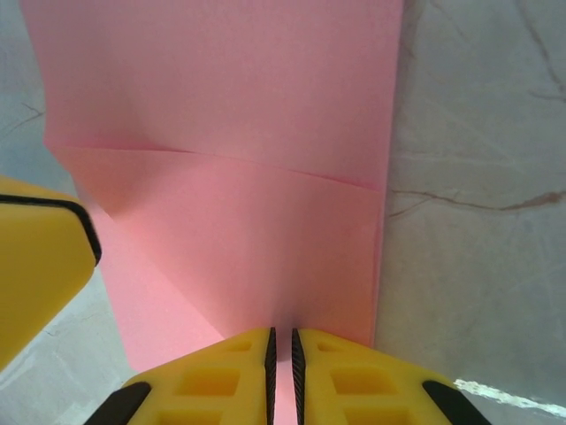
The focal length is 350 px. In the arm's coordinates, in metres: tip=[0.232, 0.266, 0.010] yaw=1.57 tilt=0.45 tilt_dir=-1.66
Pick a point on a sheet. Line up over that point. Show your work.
Sheet: pixel (230, 88)
Where the gripper would land: (285, 342)
Gap right in the picture ≈ -0.012 m
Gap up in the picture ≈ 0.064 m
Picture right, in the arm's axes = (cos(yaw), sin(yaw)) = (cos(1.57), sin(1.57)) = (0.001, 1.000)
Picture up, in the arm's axes = (-sin(yaw), cos(yaw)) = (-1.000, 0.001)
Move = gap right × picture right + gap up × picture up = -0.012 × (0.001, 1.000) + 0.064 × (-1.000, 0.001) = (-0.064, -0.012) m
New position = tip + move = (0.232, 0.266) + (-0.064, -0.012) = (0.168, 0.254) m
Distance to move = √((-0.064)² + (-0.012)²) = 0.065 m
Lined up before the move (within 0.02 m)? 0.065 ≥ 0.02, so no
